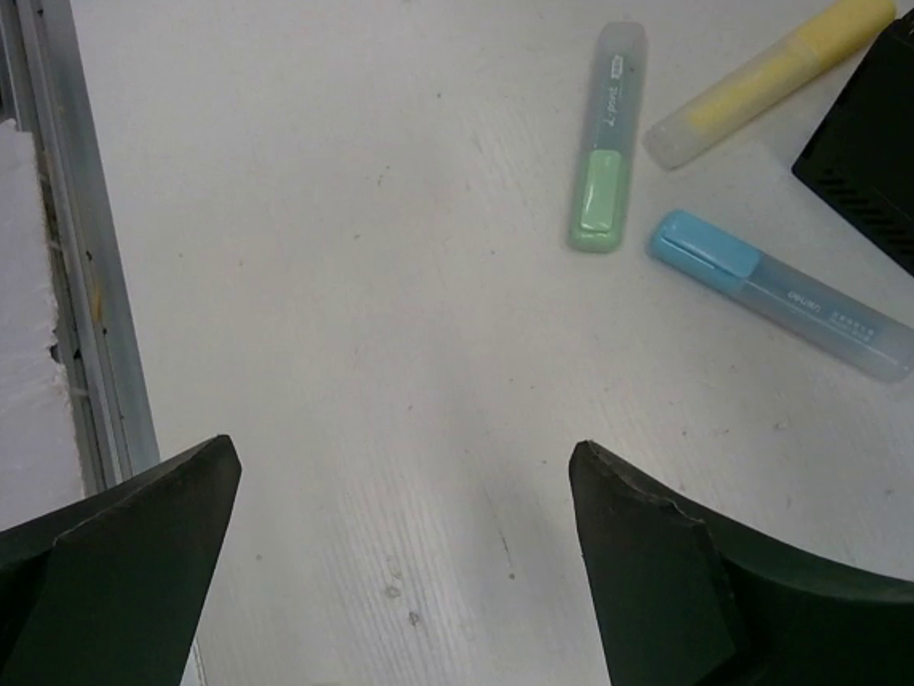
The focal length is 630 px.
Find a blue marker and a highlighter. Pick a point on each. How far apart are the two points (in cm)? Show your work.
Blue marker: at (846, 328), depth: about 25.8 cm
Highlighter: at (846, 26), depth: about 27.8 cm
Difference in the image plane: about 13.9 cm
Depth difference = 27.8 - 25.8 = 2.0 cm
Straight-line distance = sqrt(difference in the image plane^2 + depth difference^2) = sqrt(13.9^2 + 2.0^2) = 14.0 cm
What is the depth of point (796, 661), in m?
0.061
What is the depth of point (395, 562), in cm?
28.8
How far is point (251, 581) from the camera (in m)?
0.300
